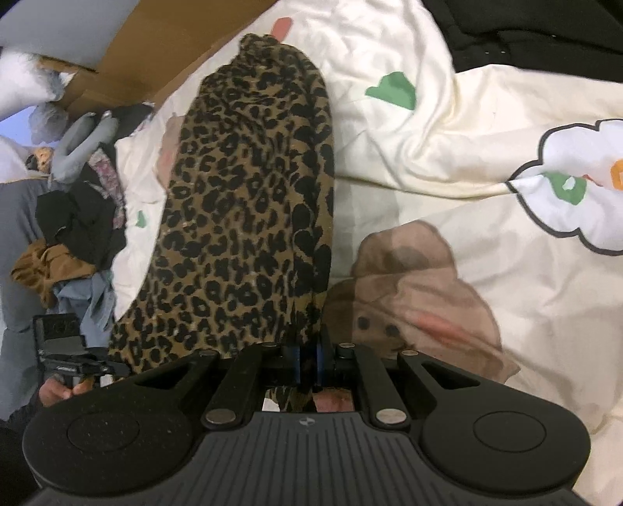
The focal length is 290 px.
camera range to the spot at column 470, row 119 = 16.8cm
the spot at column 460, row 316 camera distance = 15.6cm
the spot at column 205, row 39 distance from lens = 44.8cm
the spot at column 264, row 352 range from camera = 9.7cm
measured depth of the spot at column 508, row 62 = 13.2cm
the spot at column 186, row 382 z distance from camera = 6.7cm
